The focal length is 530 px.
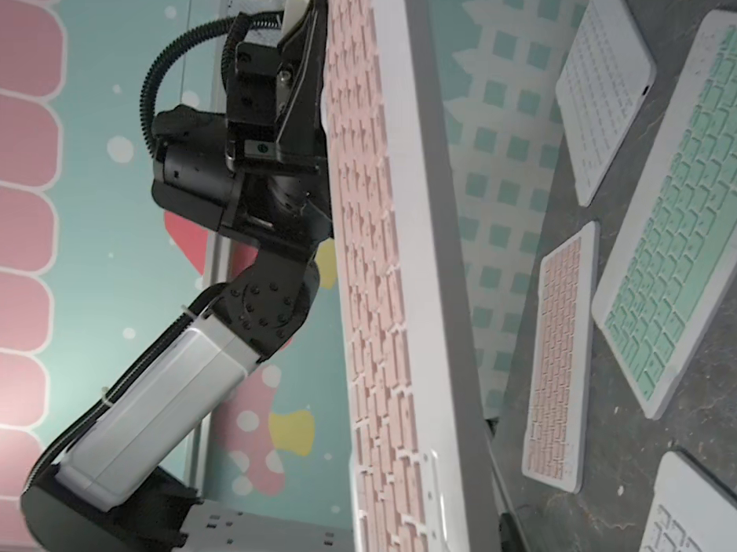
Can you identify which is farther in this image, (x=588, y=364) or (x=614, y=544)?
(x=588, y=364)

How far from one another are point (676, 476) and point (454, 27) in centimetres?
60.2

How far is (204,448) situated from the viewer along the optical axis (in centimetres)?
81.5

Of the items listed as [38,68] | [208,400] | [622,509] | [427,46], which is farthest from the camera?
[38,68]

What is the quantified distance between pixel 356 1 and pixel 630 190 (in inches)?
13.88

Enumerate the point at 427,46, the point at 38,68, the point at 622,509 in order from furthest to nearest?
the point at 38,68
the point at 622,509
the point at 427,46

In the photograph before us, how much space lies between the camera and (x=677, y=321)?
0.329 meters

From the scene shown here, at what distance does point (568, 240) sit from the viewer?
1.843 feet

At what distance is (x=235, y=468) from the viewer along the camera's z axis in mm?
840

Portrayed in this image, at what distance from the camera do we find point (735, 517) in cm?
24.4

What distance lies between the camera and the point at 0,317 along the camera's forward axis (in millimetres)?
812

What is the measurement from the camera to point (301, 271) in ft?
1.358

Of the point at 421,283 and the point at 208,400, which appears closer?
the point at 421,283

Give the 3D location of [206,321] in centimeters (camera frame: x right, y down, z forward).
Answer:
(-11.5, 3.3, 42.7)

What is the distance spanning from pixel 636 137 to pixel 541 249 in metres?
0.232

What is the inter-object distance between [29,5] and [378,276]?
747mm

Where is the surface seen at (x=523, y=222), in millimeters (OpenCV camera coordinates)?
(233, -74, 753)

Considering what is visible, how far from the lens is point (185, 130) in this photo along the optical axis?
406 mm

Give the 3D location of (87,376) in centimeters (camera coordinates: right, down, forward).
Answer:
(-37.5, 13.4, 82.3)

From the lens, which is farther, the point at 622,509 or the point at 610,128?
the point at 610,128

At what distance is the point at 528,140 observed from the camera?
0.733 meters

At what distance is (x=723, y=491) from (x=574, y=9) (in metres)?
0.640

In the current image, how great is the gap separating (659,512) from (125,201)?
28.30 inches
